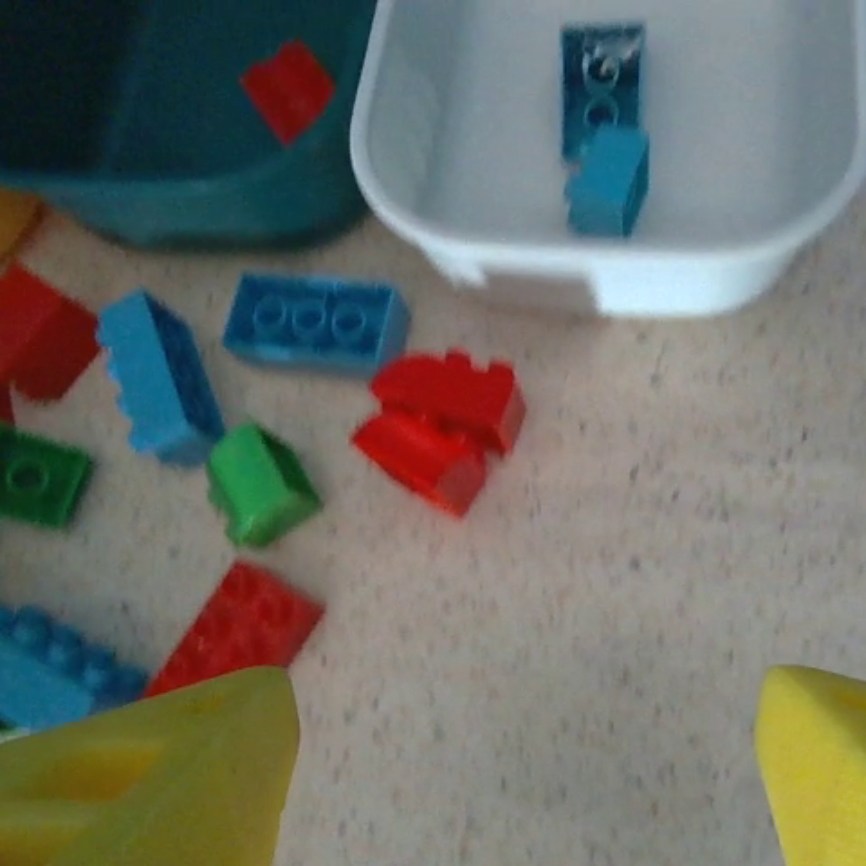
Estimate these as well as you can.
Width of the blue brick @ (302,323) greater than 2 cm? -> Yes.
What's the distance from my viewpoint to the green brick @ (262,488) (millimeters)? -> 237 mm.
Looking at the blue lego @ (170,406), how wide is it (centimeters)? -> 3.4 cm.
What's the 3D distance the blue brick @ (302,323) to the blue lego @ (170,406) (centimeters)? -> 5.5 cm.
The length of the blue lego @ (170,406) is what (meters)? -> 0.068 m.
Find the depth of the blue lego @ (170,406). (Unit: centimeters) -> 25.0 cm.
